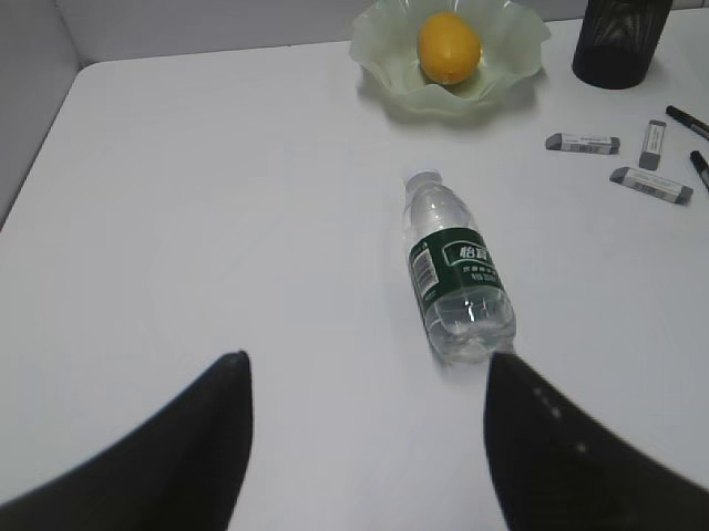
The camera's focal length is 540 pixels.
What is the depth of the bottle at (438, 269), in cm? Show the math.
Actual span: about 5.8 cm
Edge pixels: (411, 278), (489, 255)
Span in pixels = sqrt((489 - 411)^2 + (278 - 255)^2) = 81 px
Depth = focal length * actual span / span in pixels = 540 * 5.8 / 81 = 38.7 cm
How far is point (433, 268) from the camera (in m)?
0.379
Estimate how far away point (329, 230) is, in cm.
47.7
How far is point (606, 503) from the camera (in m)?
0.066
